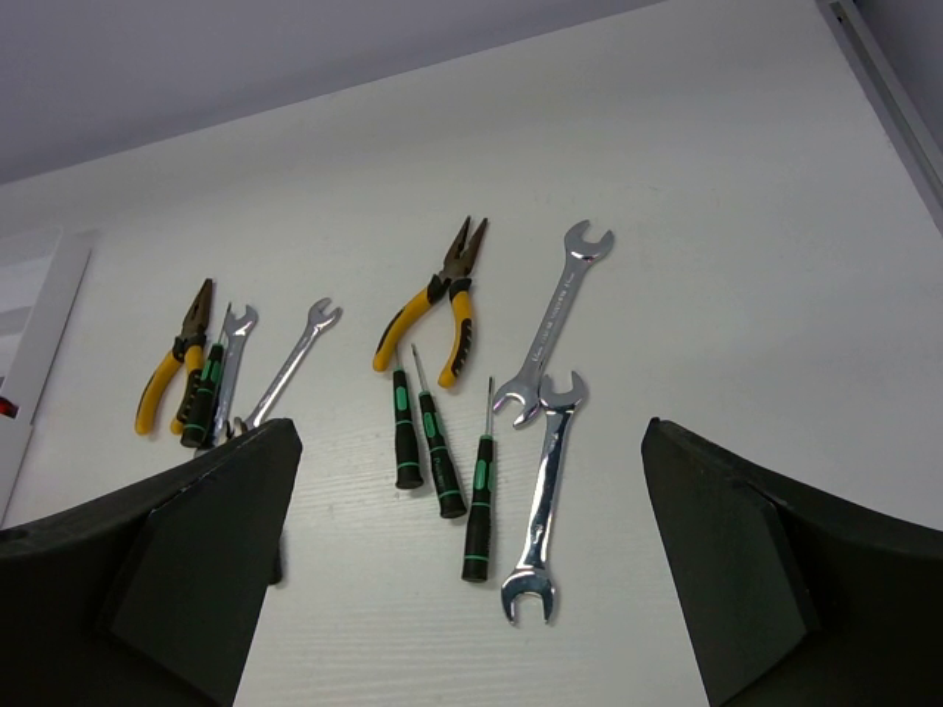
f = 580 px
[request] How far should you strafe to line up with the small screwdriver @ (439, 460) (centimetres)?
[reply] left: 2.0 centimetres
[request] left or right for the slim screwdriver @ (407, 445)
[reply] left
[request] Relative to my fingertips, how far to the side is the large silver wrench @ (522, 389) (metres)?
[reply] right: 0.039 metres
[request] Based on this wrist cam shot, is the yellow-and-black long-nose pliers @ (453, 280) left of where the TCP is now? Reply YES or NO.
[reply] YES
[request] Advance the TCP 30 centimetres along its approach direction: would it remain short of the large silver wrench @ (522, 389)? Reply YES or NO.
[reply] NO
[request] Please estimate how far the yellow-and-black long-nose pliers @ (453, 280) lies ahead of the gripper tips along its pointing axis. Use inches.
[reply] 10.8 inches
